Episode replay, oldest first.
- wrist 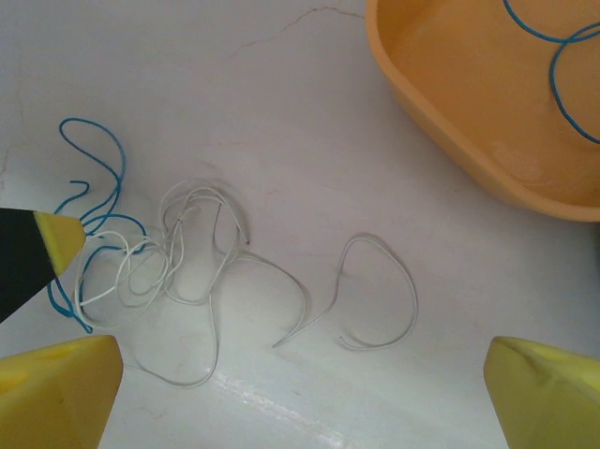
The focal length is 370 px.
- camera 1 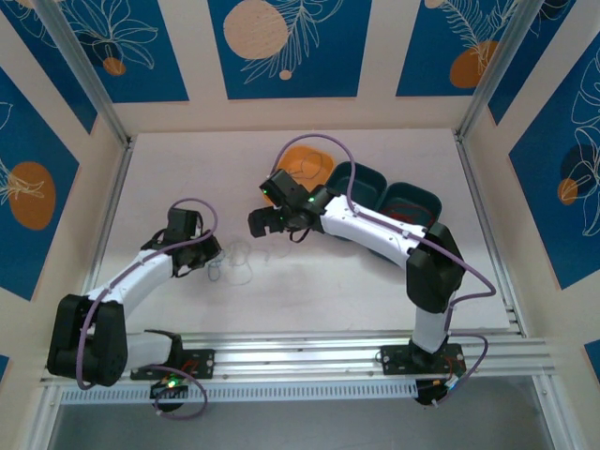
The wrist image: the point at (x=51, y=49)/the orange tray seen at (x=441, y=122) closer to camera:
The orange tray seen at (x=441, y=122).
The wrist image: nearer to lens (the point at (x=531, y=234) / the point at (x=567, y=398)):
The point at (x=567, y=398).
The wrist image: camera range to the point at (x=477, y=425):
206 millimeters.
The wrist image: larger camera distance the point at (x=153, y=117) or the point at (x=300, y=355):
The point at (x=153, y=117).
